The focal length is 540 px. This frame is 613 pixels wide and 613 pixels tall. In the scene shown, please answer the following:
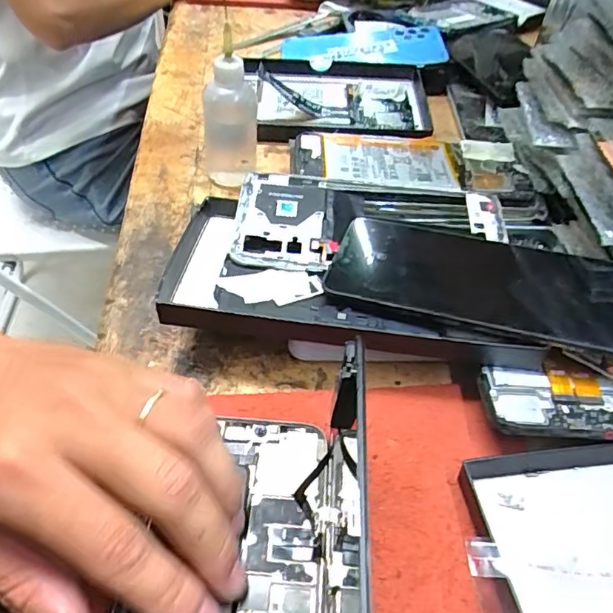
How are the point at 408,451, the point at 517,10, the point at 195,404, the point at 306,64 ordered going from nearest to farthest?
the point at 195,404, the point at 408,451, the point at 306,64, the point at 517,10

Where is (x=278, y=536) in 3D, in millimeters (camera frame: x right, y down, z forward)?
(-11, 94, 221)

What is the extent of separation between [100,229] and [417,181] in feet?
1.818

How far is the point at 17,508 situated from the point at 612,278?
0.302 m

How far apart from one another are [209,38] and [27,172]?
1.078 ft

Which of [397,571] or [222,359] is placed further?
[222,359]

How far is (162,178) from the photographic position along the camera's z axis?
40.1cm

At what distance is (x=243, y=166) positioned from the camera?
39.4cm

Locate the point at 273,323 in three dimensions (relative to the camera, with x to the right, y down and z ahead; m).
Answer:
(-0.016, 0.008, 0.262)

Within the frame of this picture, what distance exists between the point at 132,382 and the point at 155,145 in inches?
10.94

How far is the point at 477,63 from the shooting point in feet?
1.814

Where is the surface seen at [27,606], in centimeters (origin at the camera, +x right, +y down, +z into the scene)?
(-9.5, 10.2, 18.4)

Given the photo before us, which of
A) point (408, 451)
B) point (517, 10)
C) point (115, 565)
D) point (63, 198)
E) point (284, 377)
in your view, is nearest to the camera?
point (115, 565)

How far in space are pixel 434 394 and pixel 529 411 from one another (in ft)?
0.157

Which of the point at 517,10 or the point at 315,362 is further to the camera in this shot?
the point at 517,10

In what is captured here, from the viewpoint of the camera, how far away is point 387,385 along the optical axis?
28.5 cm

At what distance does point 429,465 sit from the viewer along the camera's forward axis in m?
0.253

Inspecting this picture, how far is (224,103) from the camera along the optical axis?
35.7 centimetres

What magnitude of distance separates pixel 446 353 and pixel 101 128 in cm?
61.3

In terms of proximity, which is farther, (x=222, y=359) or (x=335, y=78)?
(x=335, y=78)

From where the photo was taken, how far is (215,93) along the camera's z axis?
35.3 cm

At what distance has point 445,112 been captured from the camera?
47.7 centimetres

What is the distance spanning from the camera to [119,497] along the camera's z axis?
0.185 meters
